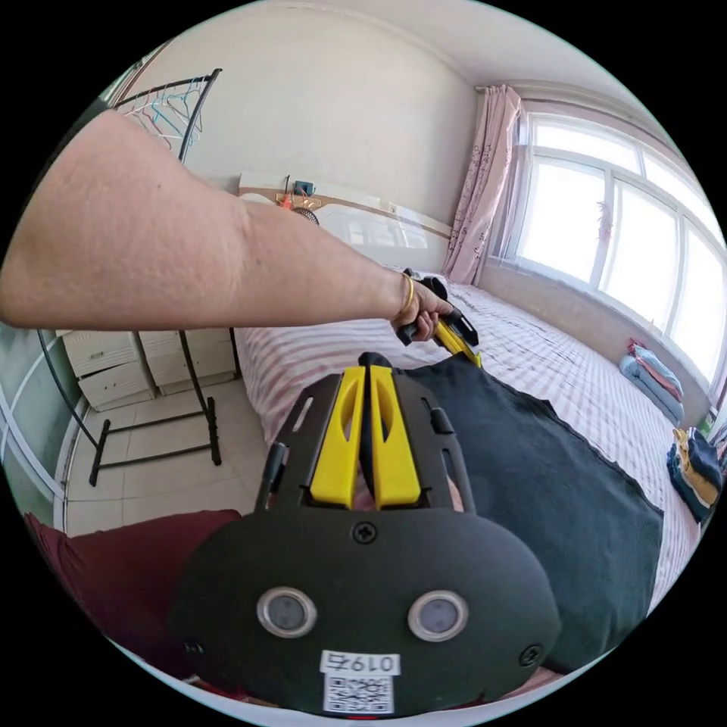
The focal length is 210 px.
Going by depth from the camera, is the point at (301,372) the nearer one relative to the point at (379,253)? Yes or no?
Yes
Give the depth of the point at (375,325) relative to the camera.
0.83 metres
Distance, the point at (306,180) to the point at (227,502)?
2.54 metres
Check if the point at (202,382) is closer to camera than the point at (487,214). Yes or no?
Yes
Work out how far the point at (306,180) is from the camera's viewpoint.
1.48 metres
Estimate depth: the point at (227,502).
0.85 metres
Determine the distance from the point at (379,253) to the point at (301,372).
2.24 metres
